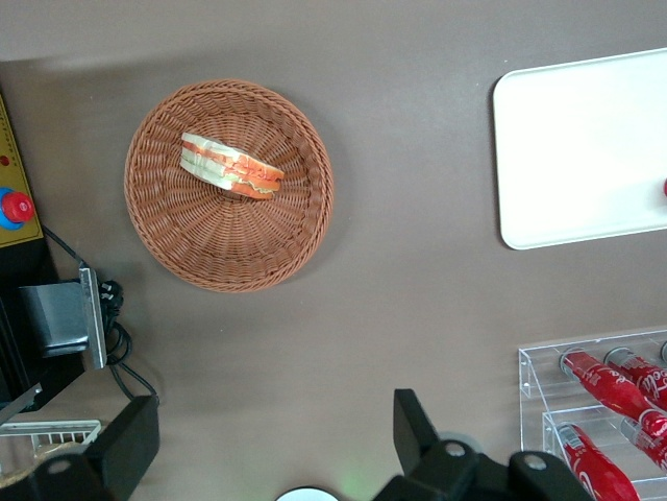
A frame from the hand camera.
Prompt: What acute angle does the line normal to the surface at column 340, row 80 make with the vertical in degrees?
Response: Approximately 0 deg

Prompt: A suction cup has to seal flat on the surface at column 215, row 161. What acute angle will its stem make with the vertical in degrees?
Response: Approximately 45 deg

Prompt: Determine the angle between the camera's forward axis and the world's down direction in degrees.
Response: Approximately 12 deg

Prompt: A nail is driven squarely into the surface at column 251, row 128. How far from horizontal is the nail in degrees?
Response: Approximately 89 deg

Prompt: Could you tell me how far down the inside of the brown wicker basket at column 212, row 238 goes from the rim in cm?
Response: Approximately 4.5 centimetres

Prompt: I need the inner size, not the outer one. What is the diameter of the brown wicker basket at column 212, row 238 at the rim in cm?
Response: Approximately 27.7 centimetres

